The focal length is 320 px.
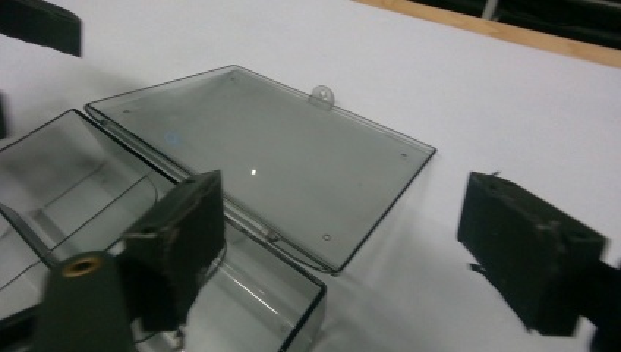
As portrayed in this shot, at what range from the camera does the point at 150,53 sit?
12.10 inches

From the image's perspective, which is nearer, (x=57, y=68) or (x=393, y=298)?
(x=393, y=298)

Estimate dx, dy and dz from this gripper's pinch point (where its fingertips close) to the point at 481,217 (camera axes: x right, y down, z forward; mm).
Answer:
(37, 5, -27)

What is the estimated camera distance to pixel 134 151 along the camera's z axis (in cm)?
16.0

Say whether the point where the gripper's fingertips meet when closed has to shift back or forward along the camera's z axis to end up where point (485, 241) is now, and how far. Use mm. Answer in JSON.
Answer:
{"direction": "back", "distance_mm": 29}

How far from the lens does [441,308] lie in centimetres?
15.0

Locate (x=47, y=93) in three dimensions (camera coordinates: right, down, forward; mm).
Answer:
(-229, -72, 275)

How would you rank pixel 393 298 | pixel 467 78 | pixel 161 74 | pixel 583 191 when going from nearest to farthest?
pixel 393 298 → pixel 583 191 → pixel 467 78 → pixel 161 74

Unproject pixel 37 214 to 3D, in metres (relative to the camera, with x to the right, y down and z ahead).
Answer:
(-0.166, 0.024, 0.193)

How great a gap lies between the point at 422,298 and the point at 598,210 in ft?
0.384

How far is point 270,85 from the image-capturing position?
264 millimetres

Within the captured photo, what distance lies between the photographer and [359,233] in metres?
0.176

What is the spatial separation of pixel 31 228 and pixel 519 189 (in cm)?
23.9

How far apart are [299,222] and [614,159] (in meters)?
0.201

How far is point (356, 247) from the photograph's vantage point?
0.560ft

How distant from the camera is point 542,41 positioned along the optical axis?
1.007ft

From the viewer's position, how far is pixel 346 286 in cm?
15.8

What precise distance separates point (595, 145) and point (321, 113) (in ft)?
0.600

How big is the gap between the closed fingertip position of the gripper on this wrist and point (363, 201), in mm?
80

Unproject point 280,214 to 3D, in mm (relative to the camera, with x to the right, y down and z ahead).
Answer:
(-17, 23, 186)

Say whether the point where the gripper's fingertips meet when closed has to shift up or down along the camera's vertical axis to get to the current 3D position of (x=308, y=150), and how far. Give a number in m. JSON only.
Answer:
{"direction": "up", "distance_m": 0.024}

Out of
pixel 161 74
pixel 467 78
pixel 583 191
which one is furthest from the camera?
pixel 161 74

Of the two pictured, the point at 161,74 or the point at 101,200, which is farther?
the point at 161,74

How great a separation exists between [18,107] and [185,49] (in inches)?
5.75

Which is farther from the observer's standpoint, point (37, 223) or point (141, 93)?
point (141, 93)

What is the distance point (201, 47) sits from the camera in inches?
12.15

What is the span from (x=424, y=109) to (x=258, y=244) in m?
0.172
